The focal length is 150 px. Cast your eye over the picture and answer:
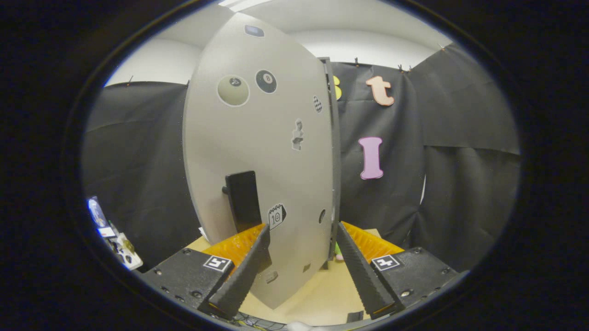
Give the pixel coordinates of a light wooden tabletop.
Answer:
(317, 294)

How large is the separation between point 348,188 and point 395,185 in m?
0.34

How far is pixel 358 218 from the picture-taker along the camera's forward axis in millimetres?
929

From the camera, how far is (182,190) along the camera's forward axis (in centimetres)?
92.1

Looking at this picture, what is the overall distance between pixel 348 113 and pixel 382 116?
0.782 feet

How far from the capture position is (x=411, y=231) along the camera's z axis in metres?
0.82

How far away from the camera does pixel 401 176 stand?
82.4 centimetres

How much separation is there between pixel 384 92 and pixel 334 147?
0.83 meters

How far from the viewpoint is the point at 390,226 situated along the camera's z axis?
0.87 m

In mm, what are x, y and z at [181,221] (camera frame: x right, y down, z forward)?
(-996, 531, 873)

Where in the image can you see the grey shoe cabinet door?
(257, 151)

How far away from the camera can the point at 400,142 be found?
804mm

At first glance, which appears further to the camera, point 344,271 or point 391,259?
point 344,271

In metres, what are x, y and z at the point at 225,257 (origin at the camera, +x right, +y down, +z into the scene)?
(-0.054, 0.077, 0.079)

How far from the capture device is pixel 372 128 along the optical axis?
2.770 ft

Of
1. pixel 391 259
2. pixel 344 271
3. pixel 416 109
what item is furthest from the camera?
pixel 416 109

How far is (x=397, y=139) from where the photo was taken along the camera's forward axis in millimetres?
808

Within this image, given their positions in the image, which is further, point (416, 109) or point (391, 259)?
point (416, 109)

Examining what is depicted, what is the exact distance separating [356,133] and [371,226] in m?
0.77
